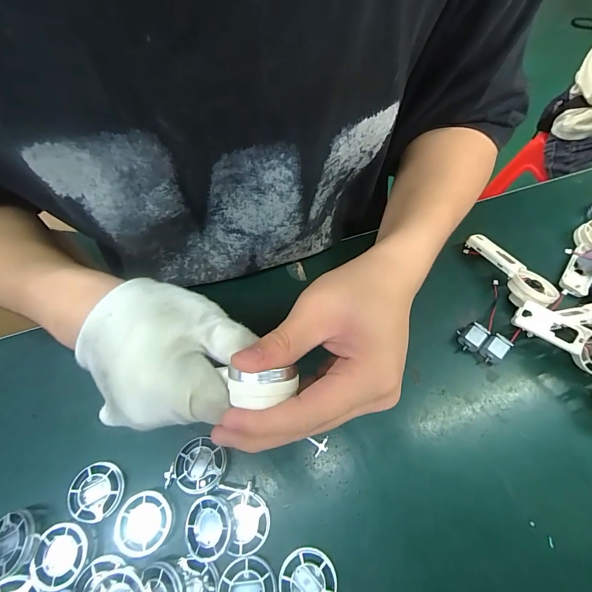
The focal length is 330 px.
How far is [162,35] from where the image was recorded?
14.9 cm

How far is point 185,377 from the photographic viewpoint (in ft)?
0.56

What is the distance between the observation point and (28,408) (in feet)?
0.93

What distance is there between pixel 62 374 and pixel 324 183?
282 mm

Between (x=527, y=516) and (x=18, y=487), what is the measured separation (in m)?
0.39

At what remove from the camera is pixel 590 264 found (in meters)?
0.33

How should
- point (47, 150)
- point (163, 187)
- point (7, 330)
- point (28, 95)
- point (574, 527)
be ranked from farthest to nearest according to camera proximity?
point (7, 330) > point (574, 527) > point (163, 187) > point (47, 150) > point (28, 95)

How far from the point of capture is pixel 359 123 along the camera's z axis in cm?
22.2

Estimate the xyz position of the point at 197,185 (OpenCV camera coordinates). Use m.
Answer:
(-0.067, -0.075, 0.226)

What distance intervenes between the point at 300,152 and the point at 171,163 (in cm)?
8.2

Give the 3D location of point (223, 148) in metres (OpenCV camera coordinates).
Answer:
(-0.045, -0.093, 0.209)

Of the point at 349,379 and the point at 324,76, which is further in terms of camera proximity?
the point at 324,76

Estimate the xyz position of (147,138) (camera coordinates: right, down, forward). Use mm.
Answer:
(-83, -88, 185)

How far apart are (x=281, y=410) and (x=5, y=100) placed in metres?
0.20

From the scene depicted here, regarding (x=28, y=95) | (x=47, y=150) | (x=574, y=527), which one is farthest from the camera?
(x=574, y=527)

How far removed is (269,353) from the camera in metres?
0.17

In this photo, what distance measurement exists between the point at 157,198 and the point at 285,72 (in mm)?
110

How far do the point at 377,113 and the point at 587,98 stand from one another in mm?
756

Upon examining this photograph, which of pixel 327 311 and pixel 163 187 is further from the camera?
pixel 163 187

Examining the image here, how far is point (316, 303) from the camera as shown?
0.18 meters

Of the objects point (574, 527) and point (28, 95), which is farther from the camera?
point (574, 527)

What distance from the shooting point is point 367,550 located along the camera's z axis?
0.24 metres

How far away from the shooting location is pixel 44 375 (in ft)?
0.97
